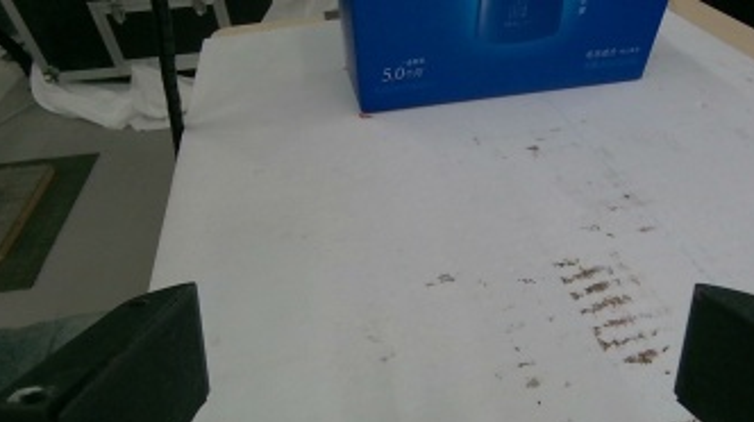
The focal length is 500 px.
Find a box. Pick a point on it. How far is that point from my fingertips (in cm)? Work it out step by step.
Where the fingertips would meet: pixel (433, 300), depth ~ 11.2 cm
Box: pixel (446, 51), depth ~ 37.4 cm
Ahead = object depth - fingertip depth = 37.4 - 11.2 = 26.2 cm
Right of the fingertips ~ 3.1 cm
Down from the fingertips ~ -17.5 cm
Distance = sqrt(ahead**2 + right**2 + down**2) = sqrt(26.2**2 + 3.1**2 + (-17.5)**2) = 31.7 cm
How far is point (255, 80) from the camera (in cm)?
45.6
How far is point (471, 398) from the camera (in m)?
0.219
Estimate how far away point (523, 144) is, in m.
0.361
